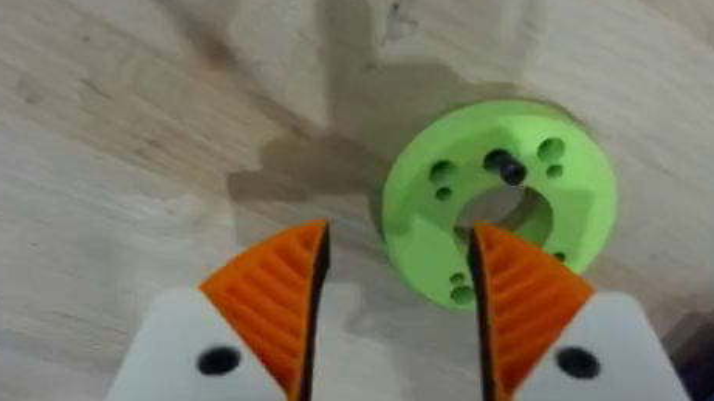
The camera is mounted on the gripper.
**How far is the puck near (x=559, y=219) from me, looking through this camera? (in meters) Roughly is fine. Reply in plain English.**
It's about 0.22 m away.

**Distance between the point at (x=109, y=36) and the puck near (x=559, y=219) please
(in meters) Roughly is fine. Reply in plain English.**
That's roughly 0.18 m.

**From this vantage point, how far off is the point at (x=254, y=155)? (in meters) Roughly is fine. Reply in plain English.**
I'd say 0.23 m.

